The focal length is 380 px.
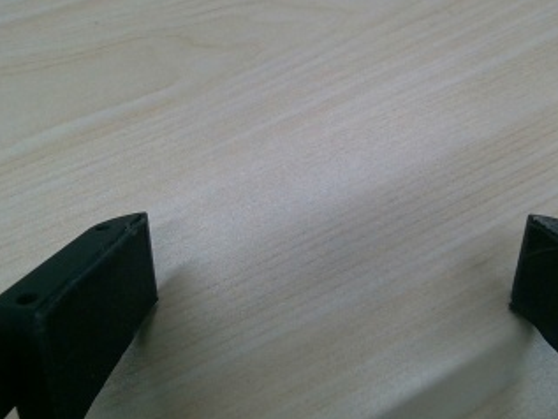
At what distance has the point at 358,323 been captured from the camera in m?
0.094

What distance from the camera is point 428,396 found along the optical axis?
0.086 meters

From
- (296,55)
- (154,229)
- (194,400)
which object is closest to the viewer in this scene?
(194,400)

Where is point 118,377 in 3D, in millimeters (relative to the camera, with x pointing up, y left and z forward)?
(-40, 38, 92)

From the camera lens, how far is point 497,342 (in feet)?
0.294

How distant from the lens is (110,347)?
72mm

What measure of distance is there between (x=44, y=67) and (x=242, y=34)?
0.072m

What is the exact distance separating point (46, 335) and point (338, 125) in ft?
0.311

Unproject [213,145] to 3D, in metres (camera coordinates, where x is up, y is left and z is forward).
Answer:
(0.020, 0.020, 0.121)

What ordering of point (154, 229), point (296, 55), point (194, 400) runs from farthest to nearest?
point (296, 55)
point (154, 229)
point (194, 400)

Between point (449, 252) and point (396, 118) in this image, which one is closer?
point (449, 252)

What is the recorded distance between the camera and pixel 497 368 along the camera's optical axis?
0.087m

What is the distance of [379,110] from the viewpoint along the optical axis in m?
0.124

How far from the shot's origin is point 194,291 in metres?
0.101

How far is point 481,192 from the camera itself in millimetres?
108

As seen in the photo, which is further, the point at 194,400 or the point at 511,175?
the point at 511,175

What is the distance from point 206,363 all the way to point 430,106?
10.2cm

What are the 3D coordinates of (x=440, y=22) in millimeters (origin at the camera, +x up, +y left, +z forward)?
(71, -61, 141)

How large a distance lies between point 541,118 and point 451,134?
0.101 feet

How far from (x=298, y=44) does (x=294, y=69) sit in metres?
0.013

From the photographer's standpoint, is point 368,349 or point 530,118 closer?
point 368,349

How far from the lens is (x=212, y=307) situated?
9.8 cm

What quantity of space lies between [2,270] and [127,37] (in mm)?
92
